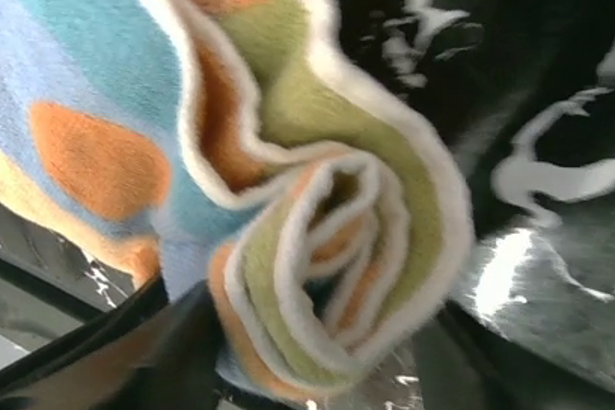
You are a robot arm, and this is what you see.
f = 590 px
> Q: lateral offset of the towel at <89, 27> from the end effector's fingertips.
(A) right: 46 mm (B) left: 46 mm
B
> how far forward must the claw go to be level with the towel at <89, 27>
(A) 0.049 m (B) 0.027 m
B
